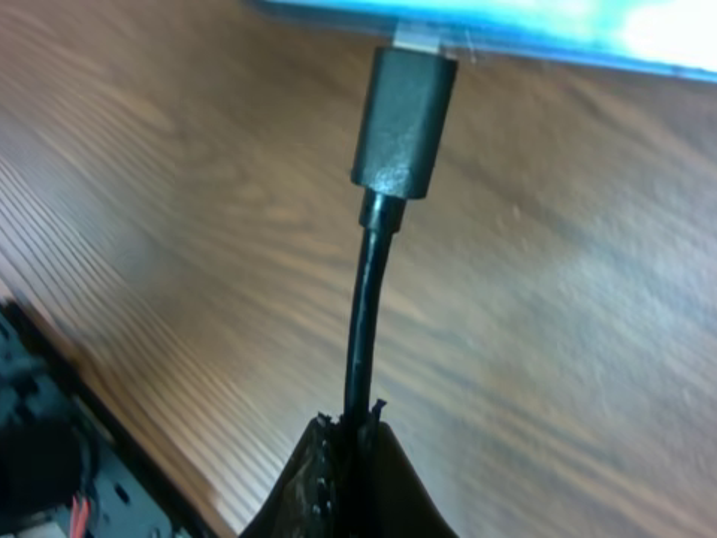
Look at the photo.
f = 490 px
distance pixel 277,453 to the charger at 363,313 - 0.264 m.
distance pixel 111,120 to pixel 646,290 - 0.408 m.
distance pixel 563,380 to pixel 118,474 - 0.292 m.
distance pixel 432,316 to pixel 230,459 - 0.170 m.
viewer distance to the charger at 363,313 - 0.087 m.
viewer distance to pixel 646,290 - 0.257 m.
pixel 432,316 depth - 0.294 m.
